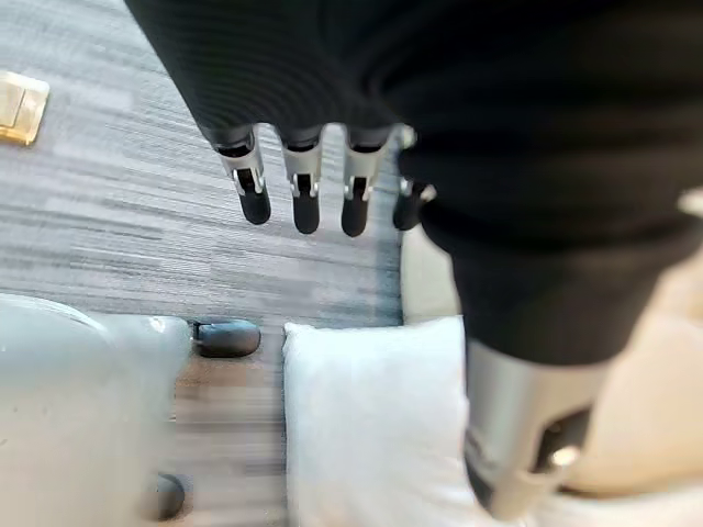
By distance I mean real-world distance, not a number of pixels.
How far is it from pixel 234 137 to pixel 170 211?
0.579m

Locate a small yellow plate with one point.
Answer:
(22, 108)

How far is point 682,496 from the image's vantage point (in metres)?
0.390

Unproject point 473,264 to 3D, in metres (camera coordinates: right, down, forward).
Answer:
(0.021, -0.004, 0.062)

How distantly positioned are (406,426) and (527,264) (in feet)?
1.352

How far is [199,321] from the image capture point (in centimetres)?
59.4

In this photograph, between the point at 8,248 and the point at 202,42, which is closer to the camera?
the point at 202,42

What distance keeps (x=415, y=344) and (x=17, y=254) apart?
1.966ft

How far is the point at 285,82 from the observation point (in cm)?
7.4

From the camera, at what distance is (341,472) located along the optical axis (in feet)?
1.649

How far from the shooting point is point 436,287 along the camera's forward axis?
0.676 m

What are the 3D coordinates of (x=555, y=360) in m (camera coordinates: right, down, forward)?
(0.035, 0.014, 0.061)

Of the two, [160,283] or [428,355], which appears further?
[160,283]

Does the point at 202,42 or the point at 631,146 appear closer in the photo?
the point at 631,146

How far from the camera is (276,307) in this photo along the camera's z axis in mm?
644

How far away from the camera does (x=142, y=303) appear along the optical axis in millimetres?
564

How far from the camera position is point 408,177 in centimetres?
6.8

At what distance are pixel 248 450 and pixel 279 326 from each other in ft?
0.698
